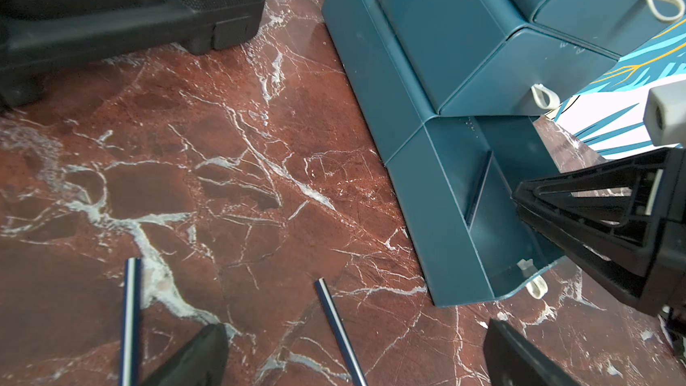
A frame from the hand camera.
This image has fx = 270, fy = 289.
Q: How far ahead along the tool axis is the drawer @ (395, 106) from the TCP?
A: Around 17.4 cm
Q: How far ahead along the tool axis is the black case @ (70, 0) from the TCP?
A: Around 13.4 cm
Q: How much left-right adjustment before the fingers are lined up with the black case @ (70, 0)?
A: 17.6 cm left
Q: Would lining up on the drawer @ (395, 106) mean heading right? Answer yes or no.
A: Yes
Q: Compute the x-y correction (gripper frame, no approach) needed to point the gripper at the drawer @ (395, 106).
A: 3.4 cm right and 3.4 cm up
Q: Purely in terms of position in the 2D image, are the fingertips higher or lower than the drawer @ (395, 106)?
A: Lower
